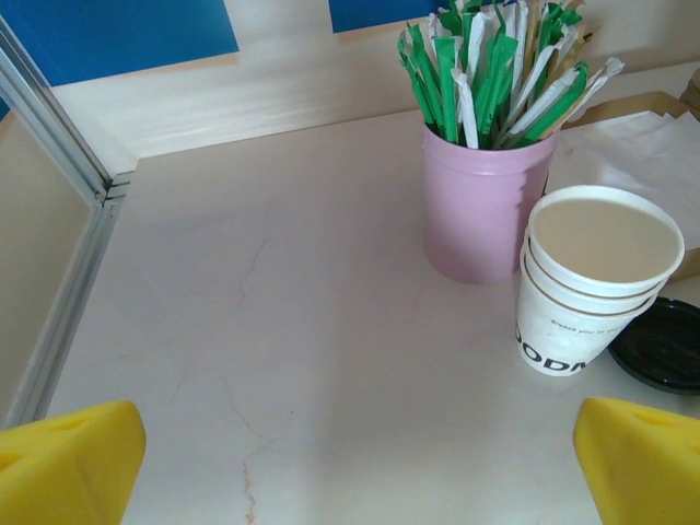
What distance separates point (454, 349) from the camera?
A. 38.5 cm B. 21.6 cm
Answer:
A
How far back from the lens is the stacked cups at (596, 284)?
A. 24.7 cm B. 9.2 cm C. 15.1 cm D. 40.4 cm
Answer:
A
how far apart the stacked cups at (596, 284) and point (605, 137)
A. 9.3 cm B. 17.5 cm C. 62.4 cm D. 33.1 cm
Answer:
D
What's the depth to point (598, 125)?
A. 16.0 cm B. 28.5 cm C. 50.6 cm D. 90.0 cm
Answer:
C
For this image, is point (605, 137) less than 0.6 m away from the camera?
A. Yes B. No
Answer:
A
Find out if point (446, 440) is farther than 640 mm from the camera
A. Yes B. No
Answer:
B
